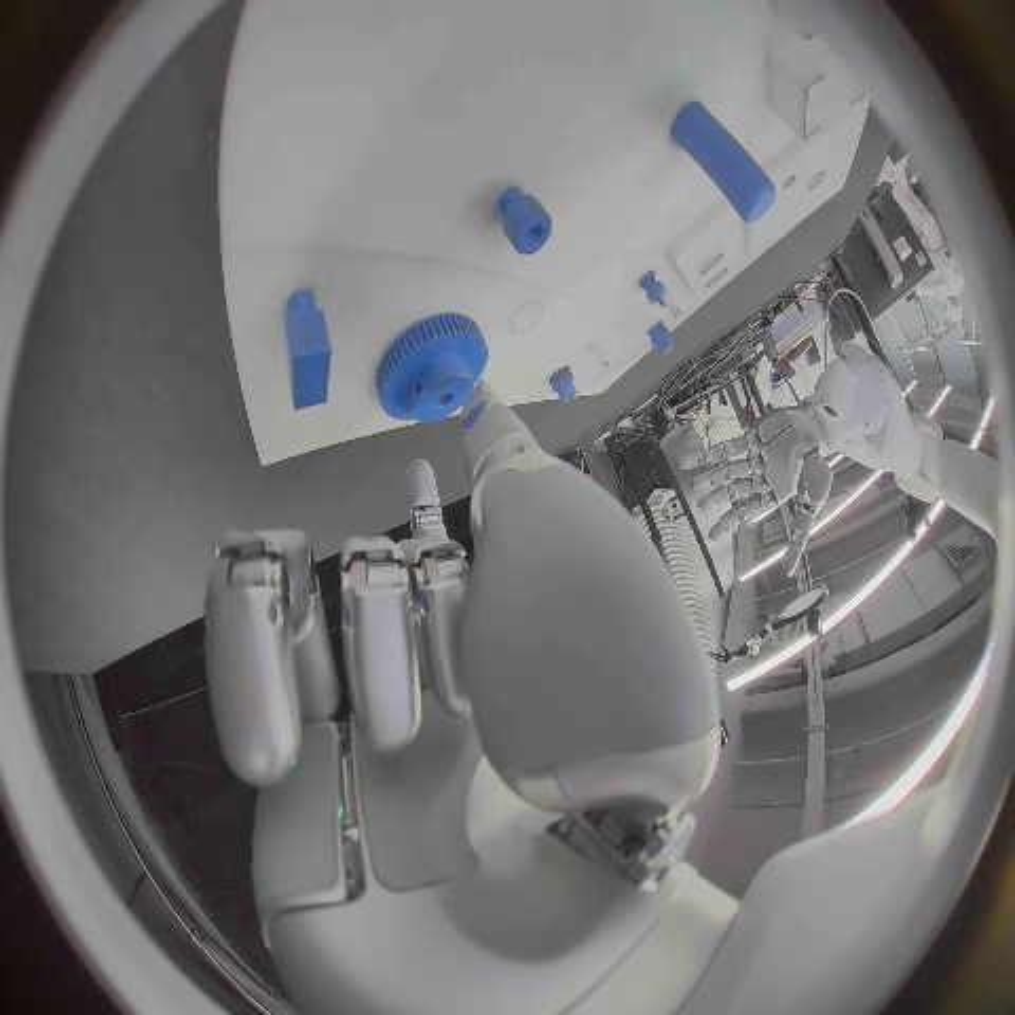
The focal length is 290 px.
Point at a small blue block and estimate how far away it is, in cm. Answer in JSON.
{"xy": [309, 349], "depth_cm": 6.7}
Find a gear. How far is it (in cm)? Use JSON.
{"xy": [432, 362], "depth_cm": 12.5}
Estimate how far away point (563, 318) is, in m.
0.169
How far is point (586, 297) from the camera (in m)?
0.158
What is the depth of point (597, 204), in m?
0.084
